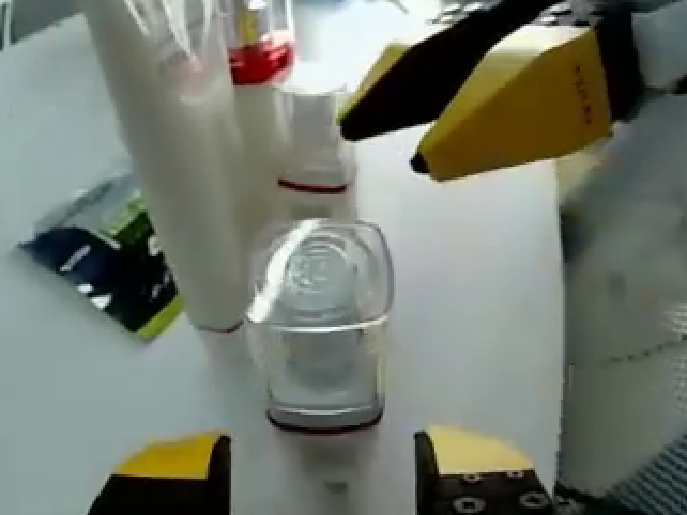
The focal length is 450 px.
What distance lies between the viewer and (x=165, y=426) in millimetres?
180

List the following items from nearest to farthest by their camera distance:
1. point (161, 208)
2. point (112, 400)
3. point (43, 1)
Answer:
point (161, 208)
point (112, 400)
point (43, 1)

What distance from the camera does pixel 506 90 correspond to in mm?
85

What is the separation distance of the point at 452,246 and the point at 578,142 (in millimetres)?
171

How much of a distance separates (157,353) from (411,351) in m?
0.125

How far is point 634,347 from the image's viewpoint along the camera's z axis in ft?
0.659

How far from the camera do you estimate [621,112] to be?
0.313 feet

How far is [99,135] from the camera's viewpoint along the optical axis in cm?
38.3

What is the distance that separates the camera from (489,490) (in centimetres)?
8.2

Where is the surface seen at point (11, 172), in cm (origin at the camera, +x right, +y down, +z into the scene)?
(-31.7, -8.1, 34.5)

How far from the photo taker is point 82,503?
14.9cm

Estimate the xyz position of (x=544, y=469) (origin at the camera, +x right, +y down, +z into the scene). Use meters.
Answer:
(0.087, 0.090, 0.164)

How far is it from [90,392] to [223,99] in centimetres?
15.4

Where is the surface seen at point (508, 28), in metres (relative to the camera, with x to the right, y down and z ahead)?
(0.054, -0.072, 0.124)

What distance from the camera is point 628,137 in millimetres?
239

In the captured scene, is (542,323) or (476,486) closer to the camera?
(476,486)

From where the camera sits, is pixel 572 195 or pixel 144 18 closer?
pixel 144 18

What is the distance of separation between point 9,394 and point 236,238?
0.159 metres

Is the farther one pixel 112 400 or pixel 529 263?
pixel 529 263

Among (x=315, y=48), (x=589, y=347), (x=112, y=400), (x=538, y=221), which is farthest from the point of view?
(x=315, y=48)

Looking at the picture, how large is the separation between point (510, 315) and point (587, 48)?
16.4 centimetres

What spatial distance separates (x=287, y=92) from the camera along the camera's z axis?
0.148m

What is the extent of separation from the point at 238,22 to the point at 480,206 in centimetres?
20.2
